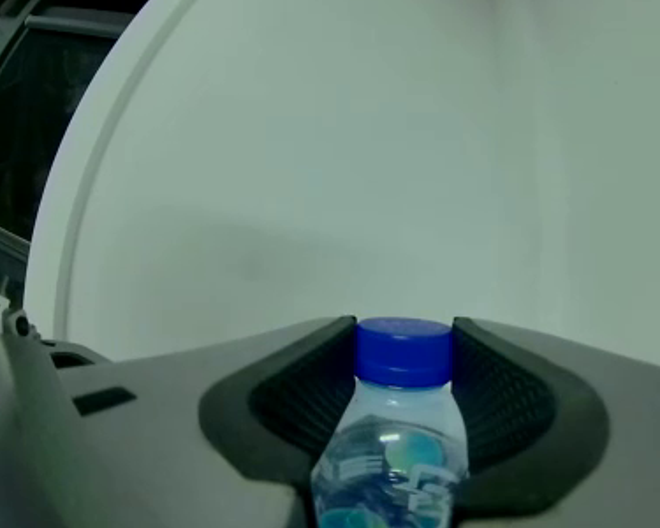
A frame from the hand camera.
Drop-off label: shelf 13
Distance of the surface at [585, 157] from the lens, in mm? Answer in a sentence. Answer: The camera sees the surface at [585, 157] at a depth of 364 mm.
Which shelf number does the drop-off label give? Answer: Shelf 13
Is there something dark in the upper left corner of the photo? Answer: Yes, there is.
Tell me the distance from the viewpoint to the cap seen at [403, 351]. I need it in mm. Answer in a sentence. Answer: The cap seen at [403, 351] is at a depth of 94 mm.
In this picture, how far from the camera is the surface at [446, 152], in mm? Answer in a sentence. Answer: The camera depth at the surface at [446, 152] is 554 mm.
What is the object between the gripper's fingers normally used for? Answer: Holding a drink
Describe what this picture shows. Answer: A gripper with dark, padded fingers holds a clear plastic bottle with a blue cap in front of a pale, smooth surface.
